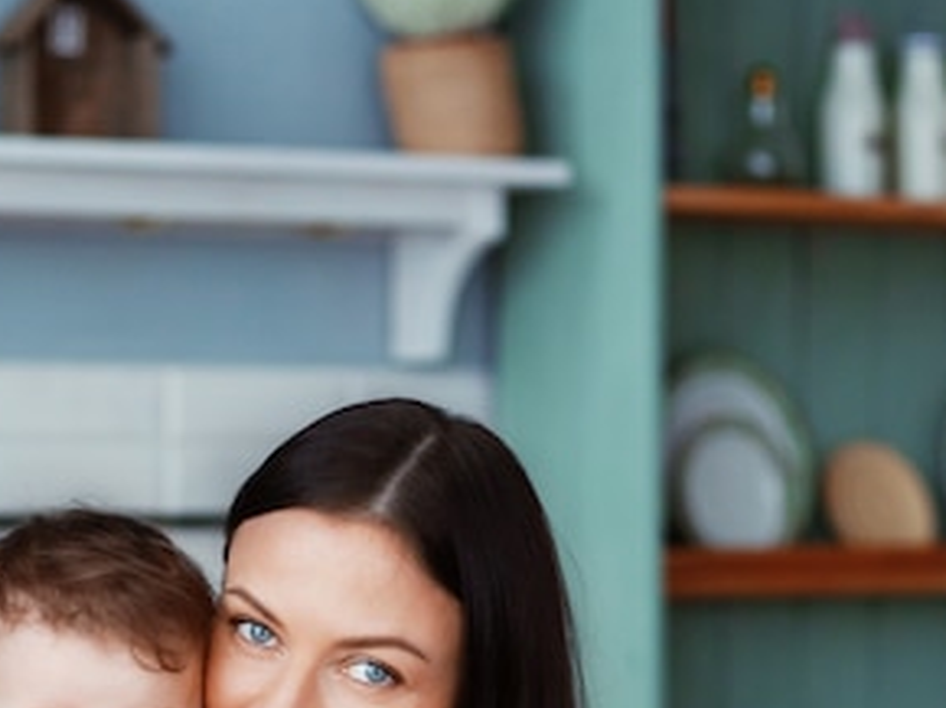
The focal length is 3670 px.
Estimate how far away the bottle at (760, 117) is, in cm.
482.0
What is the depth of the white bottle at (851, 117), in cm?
484.0
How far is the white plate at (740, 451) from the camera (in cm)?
488.3
